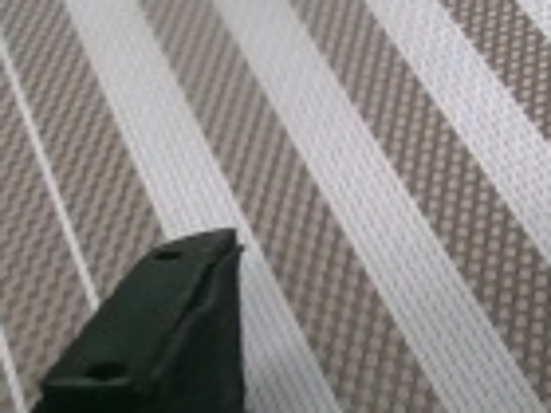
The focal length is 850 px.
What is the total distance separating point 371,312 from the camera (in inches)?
4.62

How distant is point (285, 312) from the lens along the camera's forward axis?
11.2cm

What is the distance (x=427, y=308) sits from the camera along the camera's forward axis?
0.12m

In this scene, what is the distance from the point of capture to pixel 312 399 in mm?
96

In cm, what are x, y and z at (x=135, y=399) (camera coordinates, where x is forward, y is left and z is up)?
(6.8, 1.1, -1.5)

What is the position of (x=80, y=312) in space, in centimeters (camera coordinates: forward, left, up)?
(11.5, 2.5, -1.4)

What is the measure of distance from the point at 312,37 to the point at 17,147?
0.05 metres

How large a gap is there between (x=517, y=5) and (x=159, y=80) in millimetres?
61

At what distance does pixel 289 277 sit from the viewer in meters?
0.12

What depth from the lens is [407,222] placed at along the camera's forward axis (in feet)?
0.41

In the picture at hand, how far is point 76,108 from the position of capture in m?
0.15

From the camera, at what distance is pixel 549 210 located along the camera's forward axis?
12.1cm

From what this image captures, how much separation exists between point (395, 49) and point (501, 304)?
4.9 centimetres

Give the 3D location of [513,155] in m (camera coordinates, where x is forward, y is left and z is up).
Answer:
(0.126, -0.036, 0.008)

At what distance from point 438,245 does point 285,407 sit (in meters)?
0.04

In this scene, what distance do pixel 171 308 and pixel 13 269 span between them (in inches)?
2.26

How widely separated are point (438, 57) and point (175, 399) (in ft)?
0.27

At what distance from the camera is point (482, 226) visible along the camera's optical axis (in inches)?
4.78
